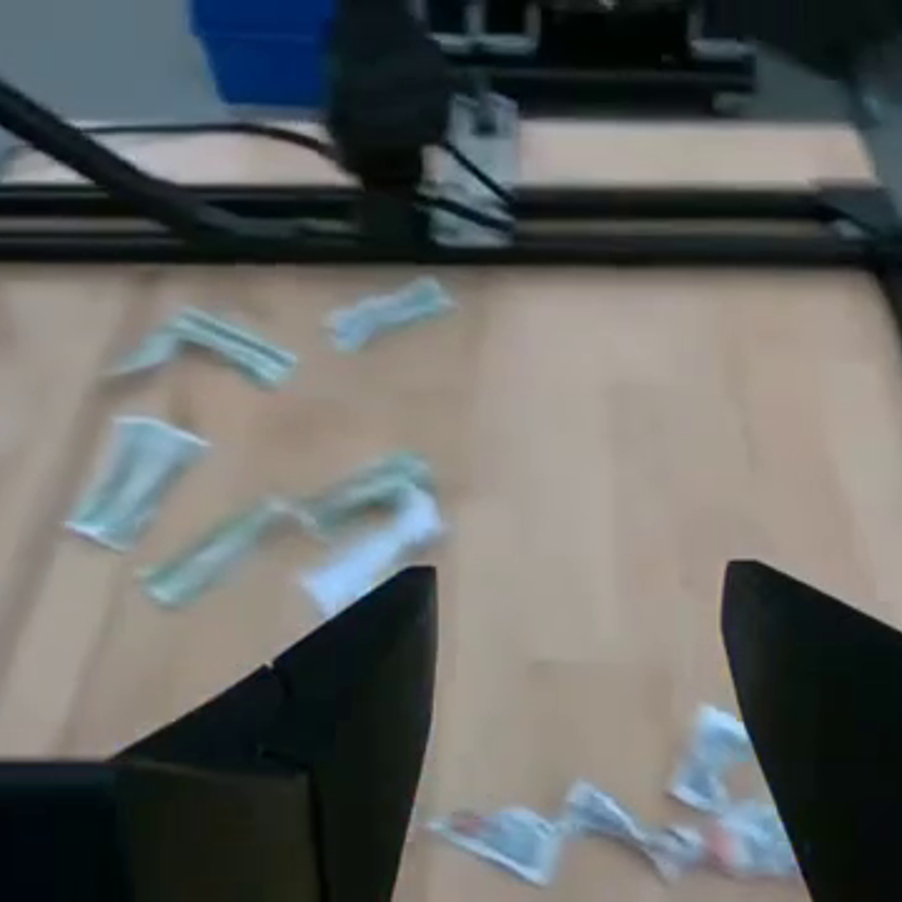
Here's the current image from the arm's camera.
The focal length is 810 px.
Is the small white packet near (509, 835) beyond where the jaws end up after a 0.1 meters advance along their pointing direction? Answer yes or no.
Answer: Yes
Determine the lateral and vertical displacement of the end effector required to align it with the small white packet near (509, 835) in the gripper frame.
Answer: Left: 0.006 meters, then down: 0.245 meters
